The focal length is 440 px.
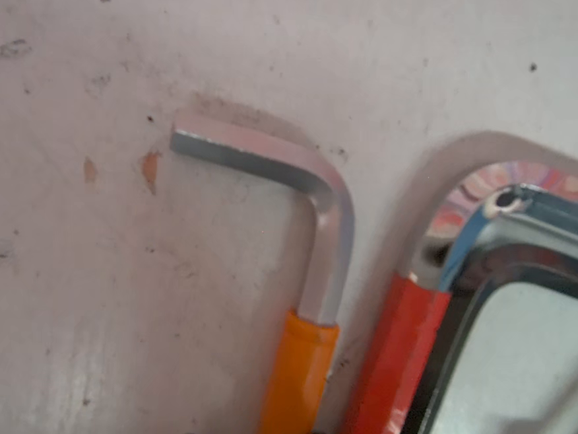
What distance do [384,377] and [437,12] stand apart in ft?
0.236

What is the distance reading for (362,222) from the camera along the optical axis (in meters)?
0.099

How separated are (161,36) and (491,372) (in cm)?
10.2

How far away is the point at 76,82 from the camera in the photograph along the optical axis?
0.085 meters

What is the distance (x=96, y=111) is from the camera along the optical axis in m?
0.087

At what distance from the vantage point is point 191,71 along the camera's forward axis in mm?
89

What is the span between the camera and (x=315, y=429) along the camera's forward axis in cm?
10.3

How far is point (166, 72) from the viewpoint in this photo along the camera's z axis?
88mm

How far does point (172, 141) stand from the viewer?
0.089m

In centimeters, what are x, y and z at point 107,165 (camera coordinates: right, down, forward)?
(-3.8, -1.0, 8.9)

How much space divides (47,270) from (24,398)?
2.8 centimetres

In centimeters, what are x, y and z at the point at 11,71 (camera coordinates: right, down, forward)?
(-5.6, -2.7, 8.3)

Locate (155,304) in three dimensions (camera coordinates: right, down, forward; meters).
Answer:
(-0.029, 0.018, 0.094)

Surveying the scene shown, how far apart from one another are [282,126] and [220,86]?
15 millimetres

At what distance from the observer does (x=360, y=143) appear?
0.316 feet

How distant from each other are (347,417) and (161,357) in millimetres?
44

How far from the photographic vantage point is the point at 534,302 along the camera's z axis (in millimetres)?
108

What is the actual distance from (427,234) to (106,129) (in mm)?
70
